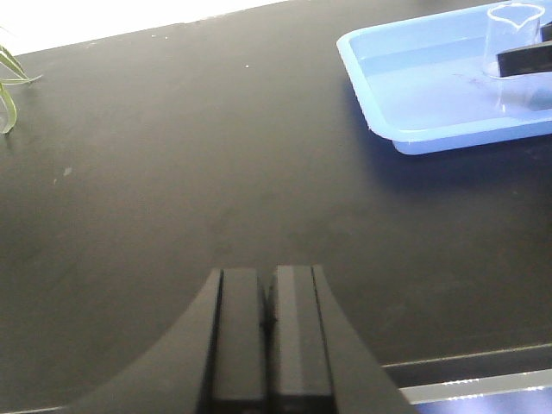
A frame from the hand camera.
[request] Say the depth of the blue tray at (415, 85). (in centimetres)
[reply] Approximately 44.6cm.
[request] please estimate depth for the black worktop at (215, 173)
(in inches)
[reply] Roughly 15.5in.
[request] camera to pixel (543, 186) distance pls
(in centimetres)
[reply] It's 30.2cm away.
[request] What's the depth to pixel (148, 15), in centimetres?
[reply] It's 82.5cm away.
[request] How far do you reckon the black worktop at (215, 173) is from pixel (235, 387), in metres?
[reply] Somewhere around 0.327m.
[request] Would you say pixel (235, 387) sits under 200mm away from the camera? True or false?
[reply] True.
